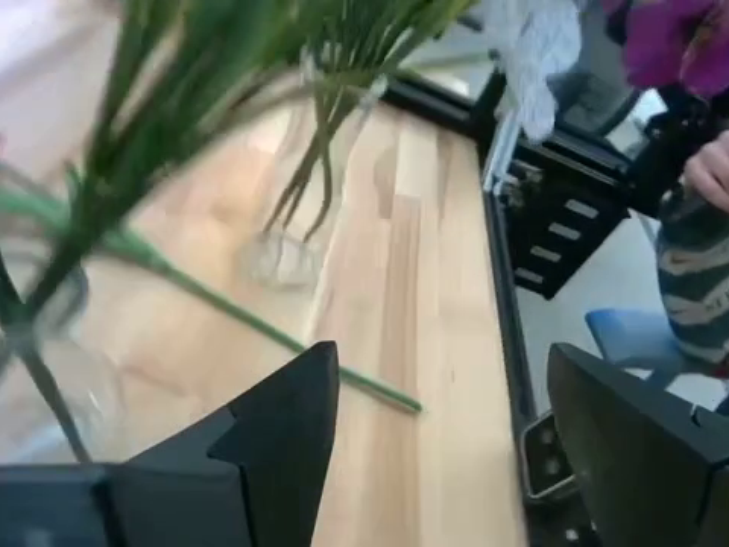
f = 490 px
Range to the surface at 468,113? 59.4 cm
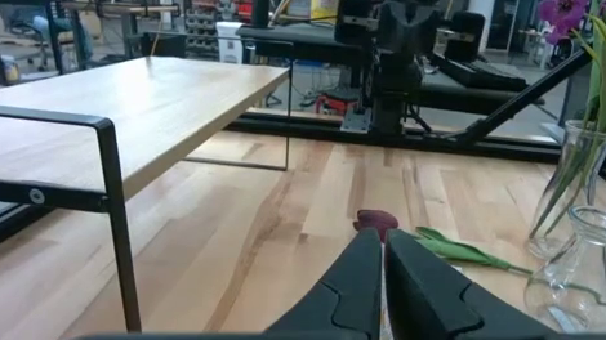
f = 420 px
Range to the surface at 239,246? 43.3 cm
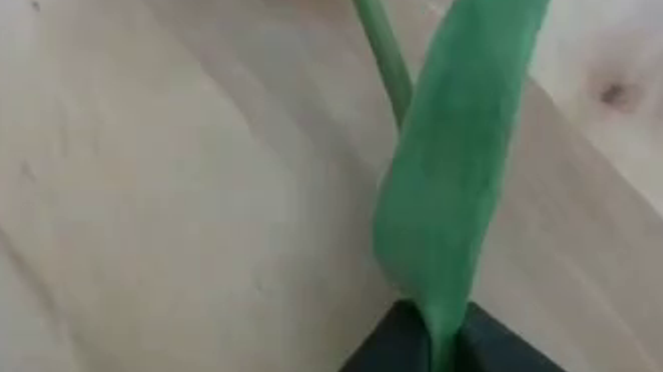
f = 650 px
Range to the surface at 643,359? 10.9 cm
